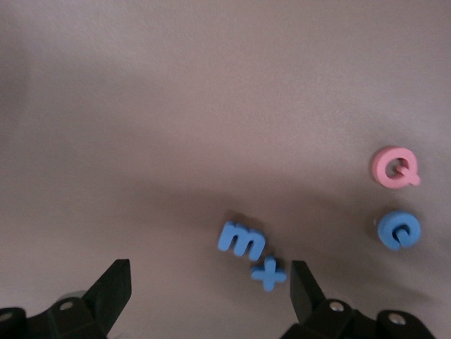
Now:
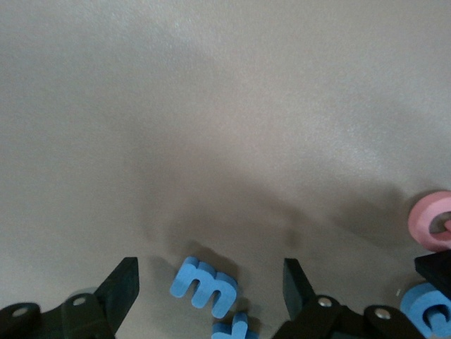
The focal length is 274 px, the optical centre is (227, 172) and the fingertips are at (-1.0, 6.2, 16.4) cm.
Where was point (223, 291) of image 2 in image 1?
[255, 240]
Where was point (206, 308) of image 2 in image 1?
[245, 255]
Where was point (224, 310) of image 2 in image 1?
[258, 254]
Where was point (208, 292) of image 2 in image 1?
[245, 242]
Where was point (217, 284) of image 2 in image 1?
[250, 236]
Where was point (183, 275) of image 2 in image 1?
[226, 234]
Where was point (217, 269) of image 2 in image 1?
[249, 227]
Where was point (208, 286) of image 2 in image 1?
[245, 238]
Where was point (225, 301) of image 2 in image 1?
[258, 247]
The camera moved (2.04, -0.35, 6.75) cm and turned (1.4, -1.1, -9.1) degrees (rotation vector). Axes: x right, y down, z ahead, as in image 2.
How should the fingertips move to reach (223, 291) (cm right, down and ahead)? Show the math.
Match in image 1: (255, 240)
Lens distortion: small
With the camera's turn undone = (255, 240) rotated by (-1.4, 1.1, 9.1) degrees = (249, 251)
Parallax in y = 251 - 291 = -40 px
Pixels from centre = 251 - 172 = 79 px
Depth = (focal length · move down - pixels from centre · move ahead) / parallax = (274 · (-0.35) - 79 · 6.75) / (-40) = (-95.9 - 533.25) / (-40) = -629.15 / (-40) = 15.7 cm
Right of the camera = (x - centre x) · depth / focal length = (223 - 227) · 15.7 / 274 = -0.2 cm
Down from the camera = (y - centre y) · depth / focal length = (291 - 172) · 15.7 / 274 = 6.8 cm
From the fingertips = (right, down, depth) - fingertips = (-0.2, 6.8, 15.7) - (-1.0, 6.2, 16.4) = (0.8, 0.6, -0.7) cm
Would closing now pinch that exact spot? yes
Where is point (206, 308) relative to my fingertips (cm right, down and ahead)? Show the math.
Match in image 1: (245, 255)
Lens distortion: small
With the camera's turn undone = (245, 255) rotated by (-1.4, 1.1, 9.1) degrees = (236, 265)
Parallax in y = 265 - 308 = -43 px
Pixels from centre = 265 - 172 = 93 px
Depth = (focal length · move down - pixels from centre · move ahead) / parallax = (274 · (-0.35) - 93 · 6.75) / (-43) = (-95.9 - 627.75) / (-43) = -723.65 / (-43) = 16.8 cm
Right of the camera = (x - centre x) · depth / focal length = (206 - 227) · 16.8 / 274 = -1.3 cm
Down from the camera = (y - centre y) · depth / focal length = (308 - 172) · 16.8 / 274 = 8.3 cm
From the fingertips = (right, down, depth) - fingertips = (-1.3, 8.3, 16.8) - (-1.0, 6.2, 16.4) = (-0.3, 2.1, 0.4) cm
Would closing now pinch that exact spot? no
